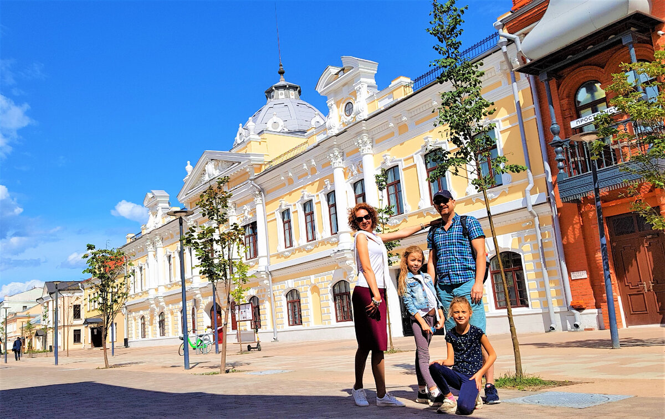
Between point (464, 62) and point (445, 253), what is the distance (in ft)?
12.0

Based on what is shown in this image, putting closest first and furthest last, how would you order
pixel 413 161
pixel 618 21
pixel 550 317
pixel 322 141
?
pixel 618 21, pixel 550 317, pixel 413 161, pixel 322 141

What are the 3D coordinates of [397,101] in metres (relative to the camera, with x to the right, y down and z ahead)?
(2.53, -4.20, 22.12)

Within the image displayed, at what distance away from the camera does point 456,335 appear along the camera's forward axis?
220 inches

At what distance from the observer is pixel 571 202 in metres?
16.1

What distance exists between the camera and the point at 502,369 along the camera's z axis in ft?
28.7

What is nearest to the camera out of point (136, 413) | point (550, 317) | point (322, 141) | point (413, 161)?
point (136, 413)

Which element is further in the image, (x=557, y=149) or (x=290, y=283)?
(x=290, y=283)

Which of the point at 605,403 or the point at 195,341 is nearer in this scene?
the point at 605,403

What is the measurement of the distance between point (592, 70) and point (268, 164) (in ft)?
63.9

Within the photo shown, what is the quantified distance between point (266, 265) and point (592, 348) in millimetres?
21516

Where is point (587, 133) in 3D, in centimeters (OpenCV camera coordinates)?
(478, -142, 1067)

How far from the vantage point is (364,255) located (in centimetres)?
600

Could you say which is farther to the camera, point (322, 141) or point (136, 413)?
point (322, 141)

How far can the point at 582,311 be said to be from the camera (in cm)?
1573

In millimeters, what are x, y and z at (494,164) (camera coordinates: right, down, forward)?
(2313, -649, 8125)

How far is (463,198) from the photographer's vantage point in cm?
2005

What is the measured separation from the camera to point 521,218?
59.2 feet

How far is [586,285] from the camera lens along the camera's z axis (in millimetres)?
15852

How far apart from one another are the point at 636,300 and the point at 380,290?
11649mm

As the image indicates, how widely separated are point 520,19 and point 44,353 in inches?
1809

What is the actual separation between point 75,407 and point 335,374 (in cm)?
425

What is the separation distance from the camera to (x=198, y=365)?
56.0 ft
